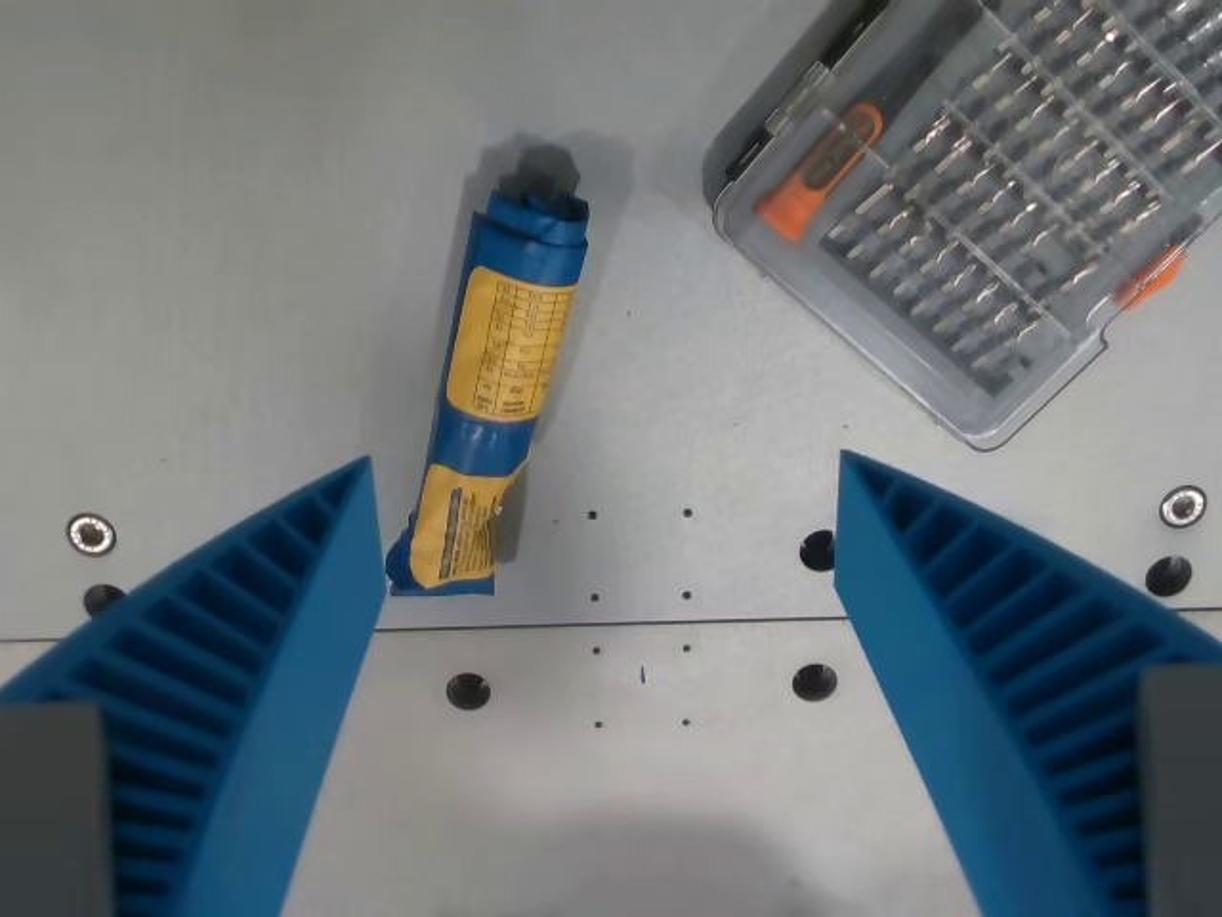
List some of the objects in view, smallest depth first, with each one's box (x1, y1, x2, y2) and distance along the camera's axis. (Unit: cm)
- blue rolled bag: [386, 193, 588, 594], 35.8 cm
- orange screwdriver handle: [756, 101, 884, 245], 36.8 cm

